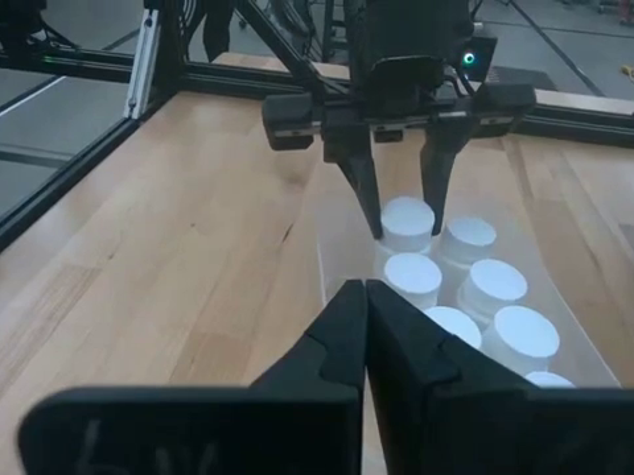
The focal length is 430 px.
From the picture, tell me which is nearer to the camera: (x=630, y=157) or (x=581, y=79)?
(x=630, y=157)

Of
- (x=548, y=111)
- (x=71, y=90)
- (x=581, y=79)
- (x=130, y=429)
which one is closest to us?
(x=130, y=429)

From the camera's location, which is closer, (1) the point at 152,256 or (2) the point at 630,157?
(1) the point at 152,256

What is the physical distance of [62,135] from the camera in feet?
7.309

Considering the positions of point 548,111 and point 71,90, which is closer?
point 548,111

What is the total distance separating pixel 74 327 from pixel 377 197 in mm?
233

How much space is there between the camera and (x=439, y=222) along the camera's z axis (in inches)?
11.68

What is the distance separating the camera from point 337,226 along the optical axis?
416mm

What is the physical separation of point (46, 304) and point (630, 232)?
54.0cm

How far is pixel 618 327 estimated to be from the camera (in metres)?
0.335

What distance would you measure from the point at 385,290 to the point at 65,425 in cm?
7.2

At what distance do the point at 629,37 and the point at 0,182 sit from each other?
506.8cm

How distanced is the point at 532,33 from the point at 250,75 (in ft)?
13.684

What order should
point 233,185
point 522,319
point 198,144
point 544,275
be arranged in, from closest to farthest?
point 522,319, point 544,275, point 233,185, point 198,144

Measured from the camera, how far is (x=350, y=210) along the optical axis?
0.436 meters

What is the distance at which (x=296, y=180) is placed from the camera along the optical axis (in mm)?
476

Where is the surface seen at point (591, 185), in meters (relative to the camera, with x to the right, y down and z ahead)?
(0.328, -0.062, 0.505)

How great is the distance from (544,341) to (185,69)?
1.998 feet

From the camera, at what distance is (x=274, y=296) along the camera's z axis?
0.341 metres

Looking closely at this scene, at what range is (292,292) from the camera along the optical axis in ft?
1.135

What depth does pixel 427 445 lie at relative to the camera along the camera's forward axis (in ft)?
0.203

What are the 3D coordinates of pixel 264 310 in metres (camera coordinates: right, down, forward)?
(-0.040, 0.056, 0.329)

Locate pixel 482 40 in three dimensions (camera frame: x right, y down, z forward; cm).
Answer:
(95.2, -113.4, 243.7)
